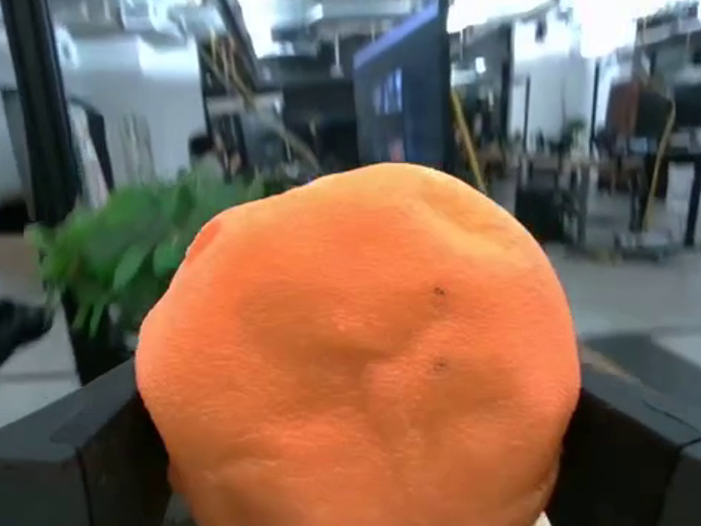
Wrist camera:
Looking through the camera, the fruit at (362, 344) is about 2.7 in away.
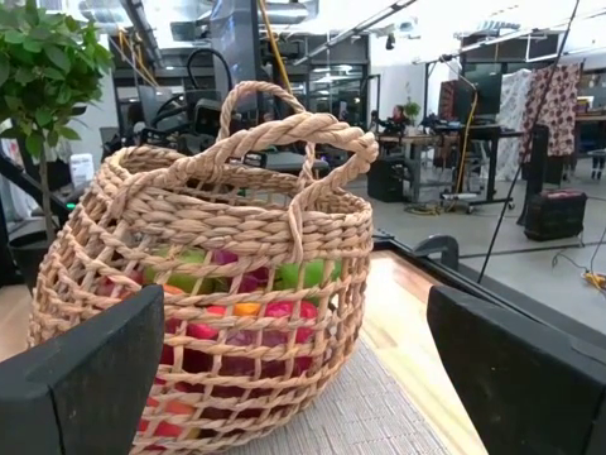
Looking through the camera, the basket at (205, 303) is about 10.3 in away.
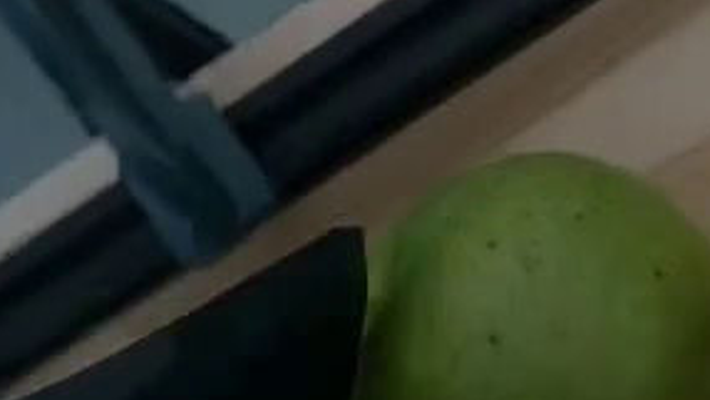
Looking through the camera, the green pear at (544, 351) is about 3.8 in away.
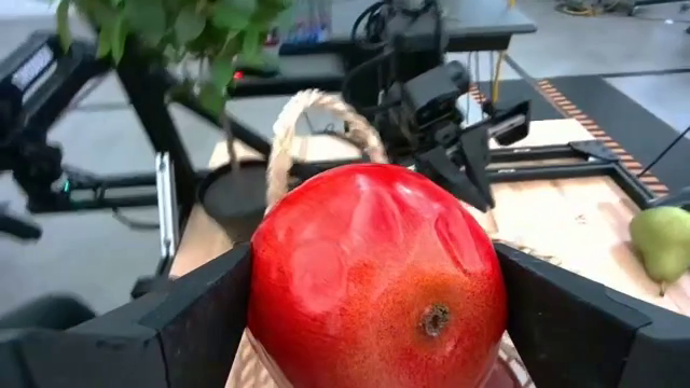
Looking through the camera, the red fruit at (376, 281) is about 3.1 in away.
